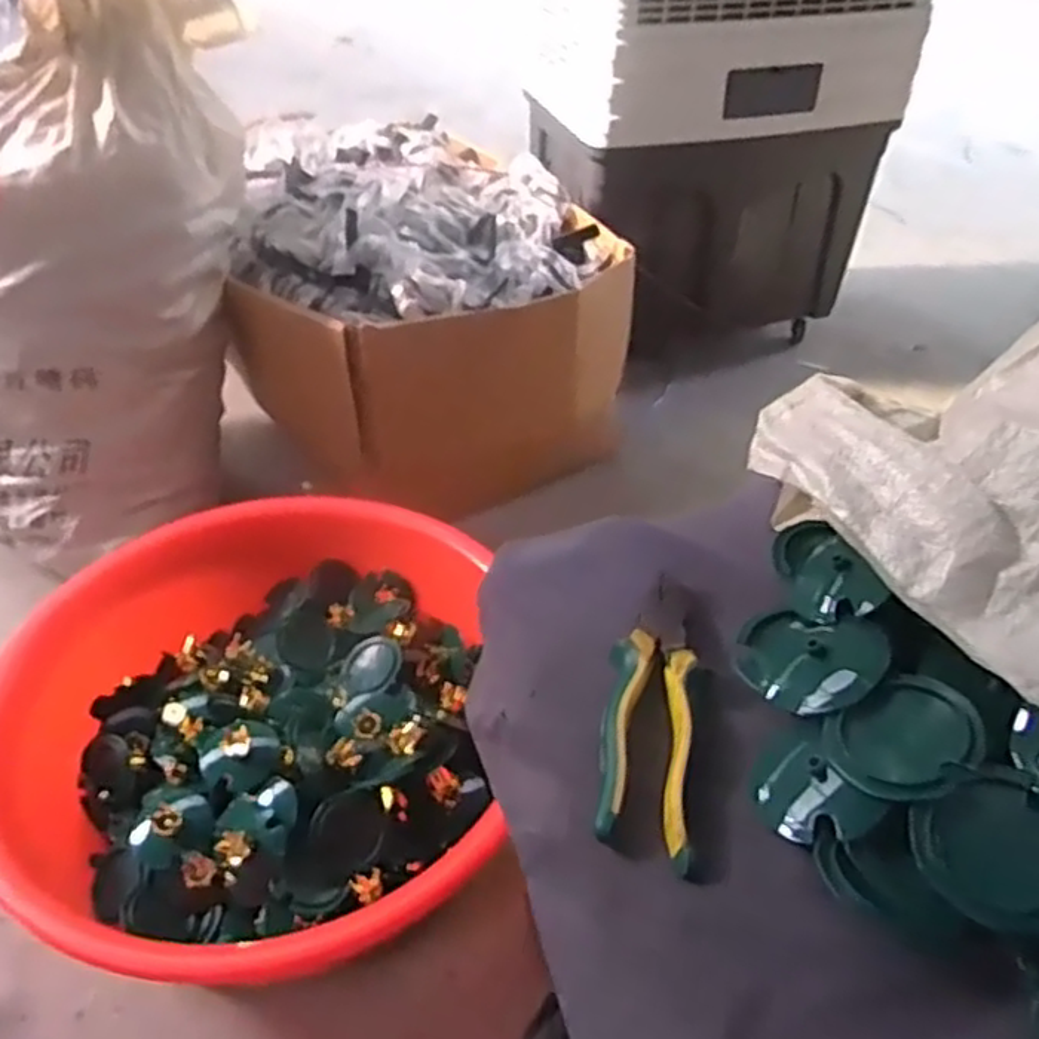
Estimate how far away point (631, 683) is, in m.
0.50
